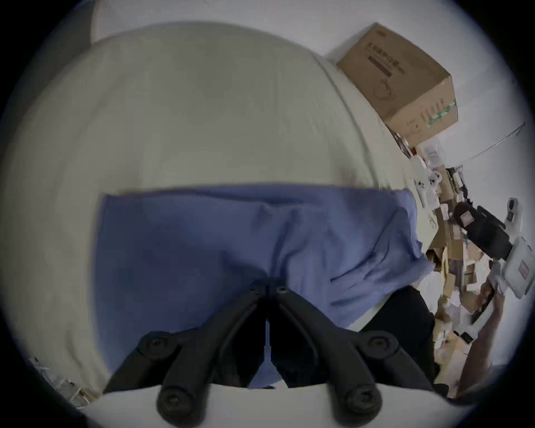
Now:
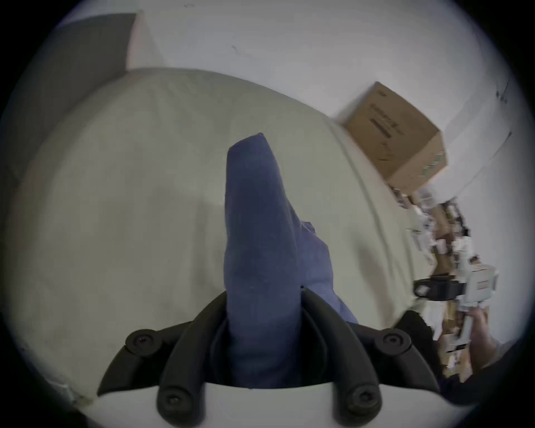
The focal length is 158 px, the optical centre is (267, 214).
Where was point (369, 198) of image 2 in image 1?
[353, 121]
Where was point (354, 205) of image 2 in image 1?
[322, 117]
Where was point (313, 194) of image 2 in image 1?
[243, 93]
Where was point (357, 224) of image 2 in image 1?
[321, 137]
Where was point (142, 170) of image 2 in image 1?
out of view
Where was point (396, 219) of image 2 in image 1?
[395, 160]
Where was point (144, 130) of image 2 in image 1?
out of view
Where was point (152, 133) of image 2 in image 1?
out of view
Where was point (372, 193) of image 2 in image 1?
[359, 119]
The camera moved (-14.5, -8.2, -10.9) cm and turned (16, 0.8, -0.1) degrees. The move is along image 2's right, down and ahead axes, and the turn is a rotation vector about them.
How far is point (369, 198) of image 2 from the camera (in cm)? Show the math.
In image 1: (353, 121)
Lens distortion: too large to triangulate
Depth by eye ~ 48.3 cm
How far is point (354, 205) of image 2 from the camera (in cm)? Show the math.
In image 1: (322, 117)
Lens distortion: too large to triangulate
Depth by eye ~ 40.7 cm
